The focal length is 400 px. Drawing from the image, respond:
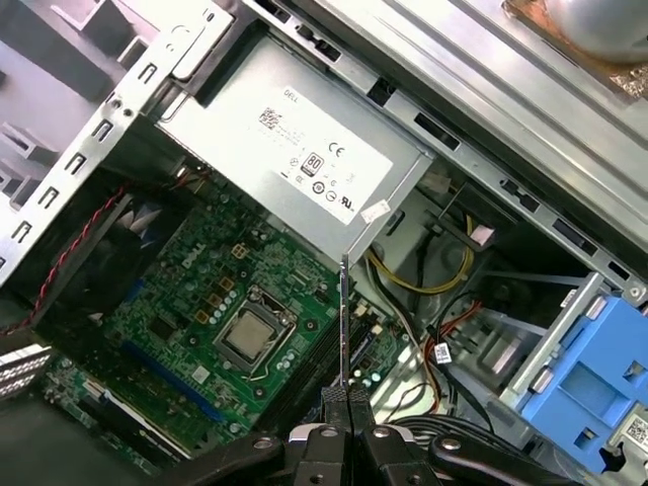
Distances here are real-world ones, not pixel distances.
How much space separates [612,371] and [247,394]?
0.272m

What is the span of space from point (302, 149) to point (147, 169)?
11.3 cm

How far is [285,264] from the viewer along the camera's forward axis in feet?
1.183

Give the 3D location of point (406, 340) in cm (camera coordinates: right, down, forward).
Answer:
(7.5, 8.3, 35.5)

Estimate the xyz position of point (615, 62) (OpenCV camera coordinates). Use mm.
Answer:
(277, -175, 376)

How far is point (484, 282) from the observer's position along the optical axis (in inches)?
14.17

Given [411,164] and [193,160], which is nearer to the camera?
[411,164]

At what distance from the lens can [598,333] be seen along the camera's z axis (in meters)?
0.205

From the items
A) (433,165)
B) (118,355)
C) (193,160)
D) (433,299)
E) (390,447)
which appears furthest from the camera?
(433,299)

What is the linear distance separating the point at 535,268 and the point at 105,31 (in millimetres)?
421

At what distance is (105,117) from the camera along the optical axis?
0.677 feet

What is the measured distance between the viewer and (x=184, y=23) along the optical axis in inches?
8.19

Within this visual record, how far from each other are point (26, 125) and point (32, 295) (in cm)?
23.9

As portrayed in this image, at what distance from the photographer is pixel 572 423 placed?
203 millimetres

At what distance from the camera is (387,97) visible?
0.213 m

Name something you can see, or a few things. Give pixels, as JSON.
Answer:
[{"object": "ram", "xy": [345, 324]}]

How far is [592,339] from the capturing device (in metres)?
0.205

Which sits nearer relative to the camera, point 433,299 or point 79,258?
point 79,258
